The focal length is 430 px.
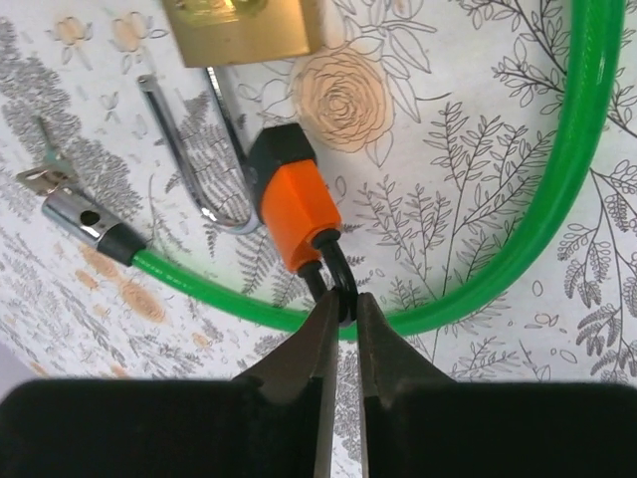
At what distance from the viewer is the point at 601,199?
133mm

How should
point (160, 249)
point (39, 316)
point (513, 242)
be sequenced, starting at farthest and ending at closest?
1. point (39, 316)
2. point (160, 249)
3. point (513, 242)

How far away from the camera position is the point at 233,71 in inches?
6.75

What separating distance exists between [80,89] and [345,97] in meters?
0.143

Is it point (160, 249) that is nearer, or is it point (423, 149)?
point (423, 149)

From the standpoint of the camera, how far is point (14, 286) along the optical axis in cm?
42.6

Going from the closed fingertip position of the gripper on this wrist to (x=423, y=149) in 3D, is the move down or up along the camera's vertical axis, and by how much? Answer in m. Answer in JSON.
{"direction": "up", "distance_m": 0.053}

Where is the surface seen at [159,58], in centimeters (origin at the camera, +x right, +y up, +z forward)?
(-6.6, 7.5, 18.5)

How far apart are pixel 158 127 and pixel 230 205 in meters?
0.049

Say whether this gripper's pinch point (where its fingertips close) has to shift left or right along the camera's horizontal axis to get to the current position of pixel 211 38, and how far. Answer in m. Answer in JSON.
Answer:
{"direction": "left", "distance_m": 0.047}

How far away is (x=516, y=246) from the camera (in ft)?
0.475

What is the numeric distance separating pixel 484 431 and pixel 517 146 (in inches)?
5.01

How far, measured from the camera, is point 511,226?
15.4cm

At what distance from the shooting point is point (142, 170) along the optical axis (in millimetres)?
234

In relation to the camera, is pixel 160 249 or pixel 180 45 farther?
pixel 160 249

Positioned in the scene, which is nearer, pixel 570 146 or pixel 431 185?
pixel 570 146

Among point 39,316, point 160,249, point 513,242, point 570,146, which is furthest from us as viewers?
point 39,316

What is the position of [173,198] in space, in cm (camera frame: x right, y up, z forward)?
(-7.7, 2.2, 23.6)

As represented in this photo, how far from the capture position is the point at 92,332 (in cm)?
40.8

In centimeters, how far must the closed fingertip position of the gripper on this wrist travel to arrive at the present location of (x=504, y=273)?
5.8

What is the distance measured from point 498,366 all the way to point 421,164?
11.0cm

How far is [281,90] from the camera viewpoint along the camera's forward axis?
16.6cm

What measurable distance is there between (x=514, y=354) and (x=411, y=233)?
7.6cm

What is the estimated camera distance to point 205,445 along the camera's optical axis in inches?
1.22

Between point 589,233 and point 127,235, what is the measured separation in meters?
0.241

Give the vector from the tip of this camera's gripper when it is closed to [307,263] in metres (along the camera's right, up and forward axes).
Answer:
(-0.015, 0.012, 0.006)

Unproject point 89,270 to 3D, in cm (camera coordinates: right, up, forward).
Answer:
(-17.0, -2.3, 33.4)
